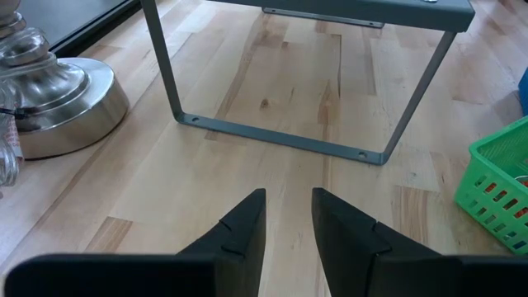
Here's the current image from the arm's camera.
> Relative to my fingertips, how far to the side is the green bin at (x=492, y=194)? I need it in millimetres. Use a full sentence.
Lining my fingers up with the green bin at (x=492, y=194) takes a sideways move of 144 mm right.
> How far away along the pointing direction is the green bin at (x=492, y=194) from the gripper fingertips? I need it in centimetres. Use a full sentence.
The along-axis distance from the fingertips to the green bin at (x=492, y=194) works out to 6.4 cm.
